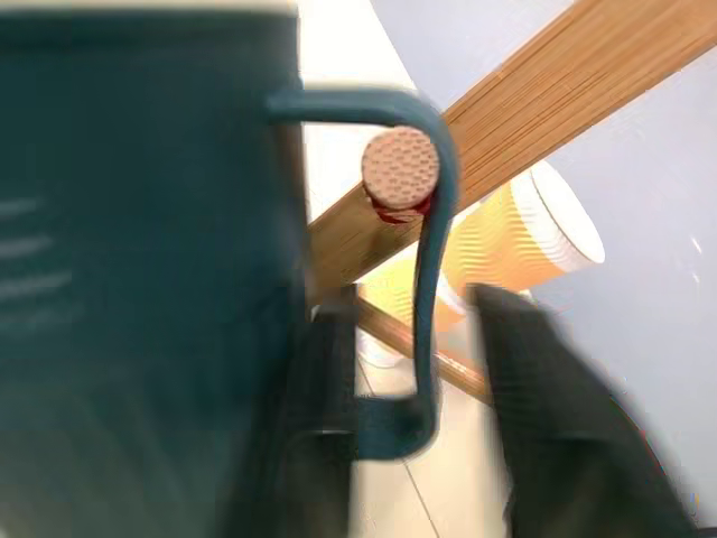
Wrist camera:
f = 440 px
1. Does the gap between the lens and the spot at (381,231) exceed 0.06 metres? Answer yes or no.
Yes.
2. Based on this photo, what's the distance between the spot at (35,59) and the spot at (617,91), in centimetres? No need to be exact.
10 centimetres.
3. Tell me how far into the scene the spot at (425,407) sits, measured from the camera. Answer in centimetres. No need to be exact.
10 centimetres.
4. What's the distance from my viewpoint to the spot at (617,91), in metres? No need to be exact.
0.09 metres.
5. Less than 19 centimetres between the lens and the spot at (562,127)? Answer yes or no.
Yes.
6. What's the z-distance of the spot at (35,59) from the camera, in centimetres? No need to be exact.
6 centimetres.
